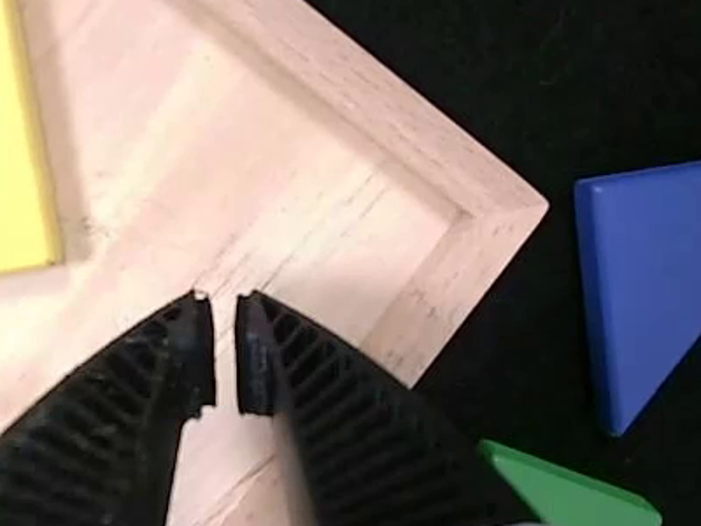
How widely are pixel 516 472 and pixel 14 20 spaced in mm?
117

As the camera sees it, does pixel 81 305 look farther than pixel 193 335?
Yes

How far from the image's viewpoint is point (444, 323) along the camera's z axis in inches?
5.70

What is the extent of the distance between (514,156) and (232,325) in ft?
0.197

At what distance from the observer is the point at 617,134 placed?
15.1 cm

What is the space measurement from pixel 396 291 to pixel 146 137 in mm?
53

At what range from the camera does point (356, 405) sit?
0.104 m

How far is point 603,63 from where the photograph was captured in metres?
0.148

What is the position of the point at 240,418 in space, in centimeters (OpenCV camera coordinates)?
(-2.0, 2.8, 14.7)

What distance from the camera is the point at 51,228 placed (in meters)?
0.129

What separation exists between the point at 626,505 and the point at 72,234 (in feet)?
0.362

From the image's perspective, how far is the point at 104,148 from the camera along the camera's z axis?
13.3 cm

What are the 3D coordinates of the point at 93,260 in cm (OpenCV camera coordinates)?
(-4.5, 0.0, 13.6)

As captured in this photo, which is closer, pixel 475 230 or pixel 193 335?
pixel 193 335

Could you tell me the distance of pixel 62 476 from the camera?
3.53 inches

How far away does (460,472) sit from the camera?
0.094m

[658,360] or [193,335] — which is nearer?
[193,335]

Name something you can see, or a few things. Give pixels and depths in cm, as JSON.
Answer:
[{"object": "tray", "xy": [288, 39], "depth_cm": 13.1}]
